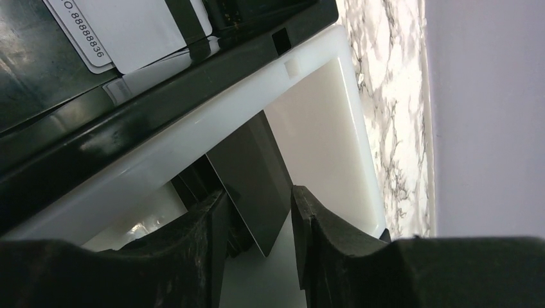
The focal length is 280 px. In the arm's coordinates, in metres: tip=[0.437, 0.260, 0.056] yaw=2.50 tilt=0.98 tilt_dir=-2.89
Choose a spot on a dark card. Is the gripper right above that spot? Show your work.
Dark card: pixel (254, 186)
Where the gripper would land: (247, 185)
Gap right in the picture: about 0.005 m
Gap up in the picture: about -0.001 m
Picture right, in the arm's axes = (cos(yaw), sin(yaw)) = (cos(2.50), sin(2.50)) = (-0.801, 0.598)
Picture up, in the arm's axes = (-sin(yaw), cos(yaw)) = (-0.598, -0.801)
Move = gap right * picture right + gap up * picture up = 0.005 * (-0.801, 0.598) + (-0.001) * (-0.598, -0.801) = (-0.003, 0.004) m
Goal = tip + move = (0.437, 0.260) + (-0.003, 0.004) = (0.434, 0.264) m
Length of the move = sqrt((-0.003)^2 + 0.004^2) = 0.005 m
Lined up (within 0.02 m)? 0.005 < 0.02, so yes
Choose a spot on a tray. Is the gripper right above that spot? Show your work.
Tray: pixel (322, 142)
Where the gripper would land: (247, 185)
Gap right in the picture: about 0.024 m
Gap up in the picture: about 0.026 m
Picture right, in the arm's axes = (cos(yaw), sin(yaw)) = (cos(2.50), sin(2.50)) = (-0.801, 0.598)
Picture up, in the arm's axes = (-sin(yaw), cos(yaw)) = (-0.598, -0.801)
Move = gap right * picture right + gap up * picture up = 0.024 * (-0.801, 0.598) + 0.026 * (-0.598, -0.801) = (-0.035, -0.006) m
Goal = tip + move = (0.437, 0.260) + (-0.035, -0.006) = (0.402, 0.254) m
Length of the move = sqrt((-0.035)^2 + (-0.006)^2) = 0.036 m
Lined up (within 0.02 m)? 0.036 >= 0.02, so no
